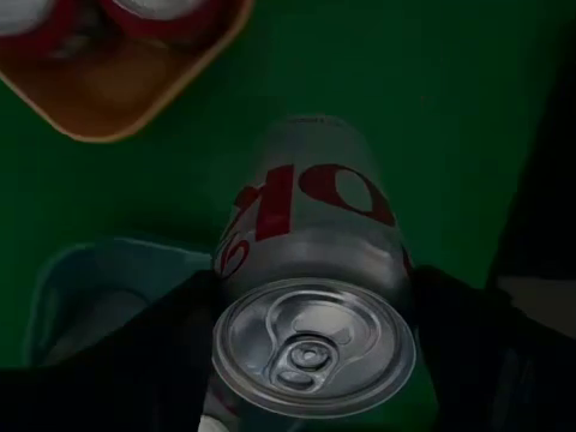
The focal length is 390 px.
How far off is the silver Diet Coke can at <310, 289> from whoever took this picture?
0.094 m
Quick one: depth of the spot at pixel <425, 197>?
0.363 m
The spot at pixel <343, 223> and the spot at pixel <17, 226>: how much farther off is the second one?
0.198 m
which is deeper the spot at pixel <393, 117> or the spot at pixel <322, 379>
The spot at pixel <393, 117>
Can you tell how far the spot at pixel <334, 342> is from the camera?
0.103 m
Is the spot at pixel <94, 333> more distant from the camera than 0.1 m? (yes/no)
Yes
